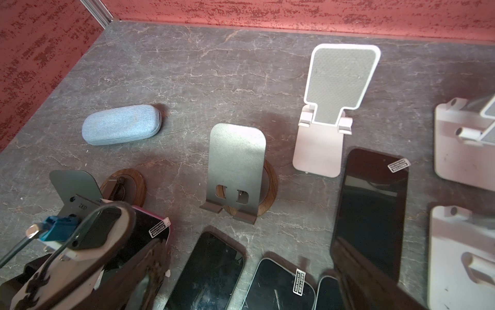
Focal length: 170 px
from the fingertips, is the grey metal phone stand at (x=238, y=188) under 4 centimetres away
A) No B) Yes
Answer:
A
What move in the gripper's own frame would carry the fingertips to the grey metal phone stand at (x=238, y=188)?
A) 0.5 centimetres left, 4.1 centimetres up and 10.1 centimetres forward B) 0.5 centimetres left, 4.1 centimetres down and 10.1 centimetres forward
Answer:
B
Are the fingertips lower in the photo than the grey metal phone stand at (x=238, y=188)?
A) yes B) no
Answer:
A
